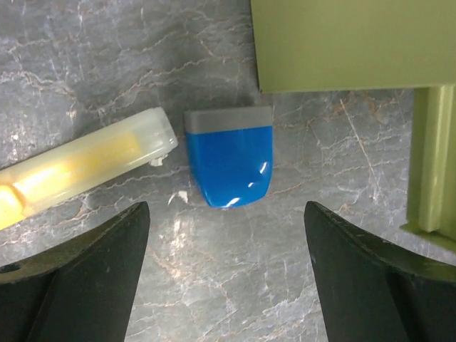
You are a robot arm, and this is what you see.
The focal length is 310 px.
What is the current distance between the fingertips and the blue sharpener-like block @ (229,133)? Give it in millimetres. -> 38 millimetres
